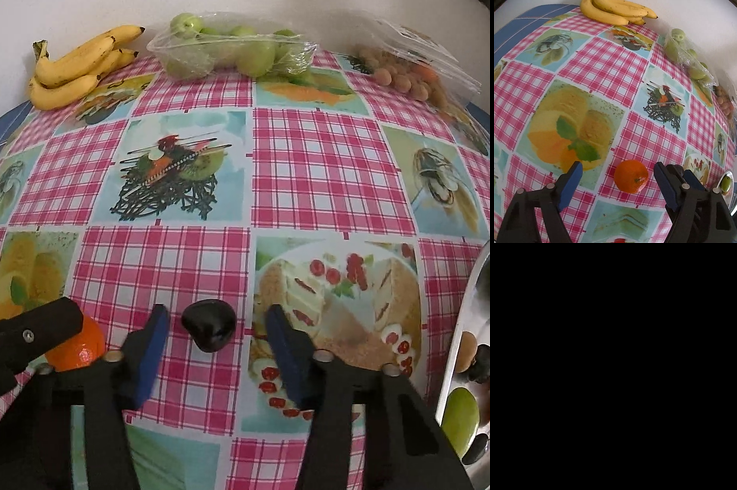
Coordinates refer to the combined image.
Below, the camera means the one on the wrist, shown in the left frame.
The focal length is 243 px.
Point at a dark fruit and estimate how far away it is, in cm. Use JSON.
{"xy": [210, 330], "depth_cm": 10.7}
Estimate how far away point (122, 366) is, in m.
0.071
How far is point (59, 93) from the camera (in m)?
0.247
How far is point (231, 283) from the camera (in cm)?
13.5
